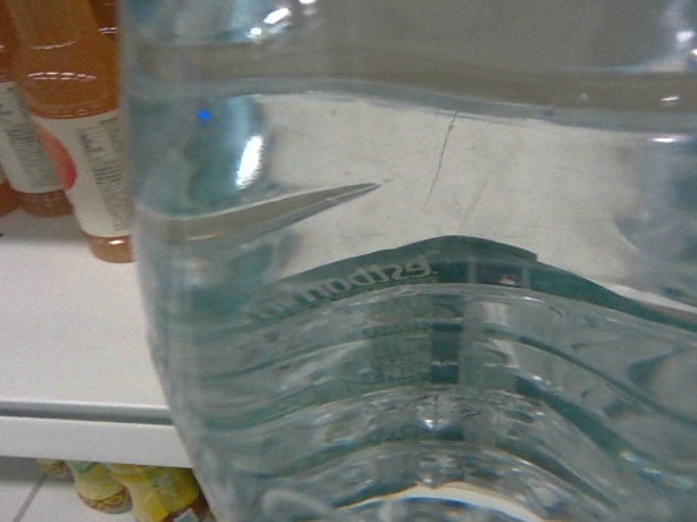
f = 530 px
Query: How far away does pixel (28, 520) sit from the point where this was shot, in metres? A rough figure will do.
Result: Estimated at 0.53m.
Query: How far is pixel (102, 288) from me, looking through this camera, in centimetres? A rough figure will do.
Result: 36cm from the camera.
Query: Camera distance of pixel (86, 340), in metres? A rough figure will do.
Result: 0.32m.
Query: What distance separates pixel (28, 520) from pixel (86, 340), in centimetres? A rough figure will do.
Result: Around 34cm.
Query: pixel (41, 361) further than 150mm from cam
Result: yes
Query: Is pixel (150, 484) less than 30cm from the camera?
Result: no
